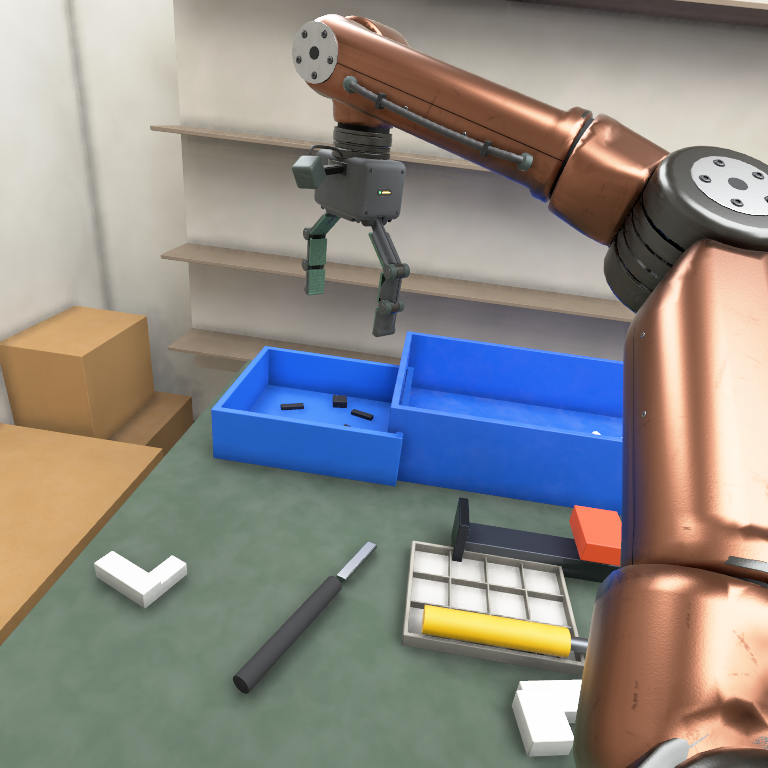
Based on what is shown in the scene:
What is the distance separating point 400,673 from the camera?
67.9cm

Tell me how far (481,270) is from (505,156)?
4.272ft

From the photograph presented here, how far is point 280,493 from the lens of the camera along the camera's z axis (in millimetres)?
968

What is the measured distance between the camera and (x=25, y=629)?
0.678 meters

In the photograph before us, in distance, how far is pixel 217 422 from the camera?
100.3cm

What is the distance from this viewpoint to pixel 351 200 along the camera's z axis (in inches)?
22.12

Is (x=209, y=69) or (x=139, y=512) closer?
(x=139, y=512)

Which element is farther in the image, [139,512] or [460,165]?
[460,165]

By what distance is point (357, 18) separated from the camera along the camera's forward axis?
1.623 feet

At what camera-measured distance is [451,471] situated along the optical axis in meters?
1.015

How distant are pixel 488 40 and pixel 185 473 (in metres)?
1.331

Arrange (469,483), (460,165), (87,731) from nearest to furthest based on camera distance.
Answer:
(87,731)
(469,483)
(460,165)

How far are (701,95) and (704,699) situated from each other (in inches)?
66.22

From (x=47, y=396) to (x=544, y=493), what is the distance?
150.9 centimetres

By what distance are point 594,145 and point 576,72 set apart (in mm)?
1280

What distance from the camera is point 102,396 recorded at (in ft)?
5.645

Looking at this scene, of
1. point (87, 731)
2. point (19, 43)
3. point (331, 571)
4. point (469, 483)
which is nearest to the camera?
point (87, 731)

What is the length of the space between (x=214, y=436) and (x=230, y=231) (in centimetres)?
93.9

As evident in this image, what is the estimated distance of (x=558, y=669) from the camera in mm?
700

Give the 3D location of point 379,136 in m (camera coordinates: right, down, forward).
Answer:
(-0.005, -0.255, 0.549)

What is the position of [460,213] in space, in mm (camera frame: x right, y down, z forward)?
(232, -518, 1620)

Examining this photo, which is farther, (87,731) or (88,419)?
(88,419)

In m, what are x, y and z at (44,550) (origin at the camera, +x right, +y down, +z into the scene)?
(-0.779, 0.382, 1.225)
